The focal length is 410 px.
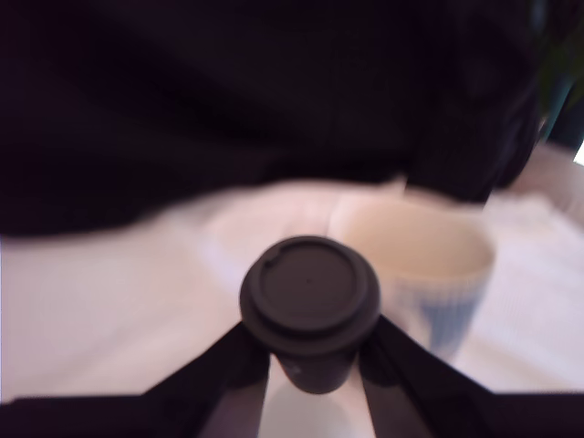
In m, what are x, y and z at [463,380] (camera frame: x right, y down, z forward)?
(0.033, 0.032, 0.082)

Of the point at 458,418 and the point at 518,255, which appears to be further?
the point at 518,255

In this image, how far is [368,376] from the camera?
0.356 feet

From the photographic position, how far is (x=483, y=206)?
424mm

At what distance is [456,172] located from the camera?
1.433ft

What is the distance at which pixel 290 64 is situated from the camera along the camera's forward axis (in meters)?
0.361

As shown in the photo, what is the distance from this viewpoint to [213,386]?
0.083m

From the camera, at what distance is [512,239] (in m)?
0.361

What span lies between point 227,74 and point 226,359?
295mm

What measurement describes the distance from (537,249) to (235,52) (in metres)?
0.300

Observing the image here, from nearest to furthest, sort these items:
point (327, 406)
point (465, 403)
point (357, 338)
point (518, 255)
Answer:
point (465, 403), point (357, 338), point (327, 406), point (518, 255)

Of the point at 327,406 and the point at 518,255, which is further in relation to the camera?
the point at 518,255

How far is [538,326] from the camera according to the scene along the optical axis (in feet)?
0.858

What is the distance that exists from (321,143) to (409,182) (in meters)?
0.119

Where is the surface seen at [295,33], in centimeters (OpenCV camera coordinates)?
(0.0, -15.8, 35.5)

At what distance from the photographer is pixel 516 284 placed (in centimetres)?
30.0

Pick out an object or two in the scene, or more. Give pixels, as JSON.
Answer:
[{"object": "cup", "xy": [429, 264]}]

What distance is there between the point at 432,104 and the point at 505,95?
0.244 ft
